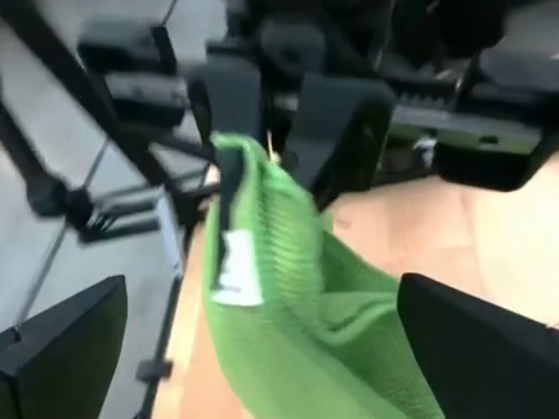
Tell me: which way should the gripper move sideways to line up with the lime green microfiber towel located at x=316, y=294, left or right?
(a) right
(b) left
(a) right
If the white tag located at x=236, y=293 had to go to where the lime green microfiber towel located at x=316, y=294 is, what would the move be in the camera's left/right, up/down and forward/back directions?
(a) 2.0 cm right, 0.0 cm down, 0.1 cm back
(b) 2.0 cm left, 0.0 cm down, 0.1 cm back
(a) 2.0 cm right, 0.0 cm down, 0.1 cm back
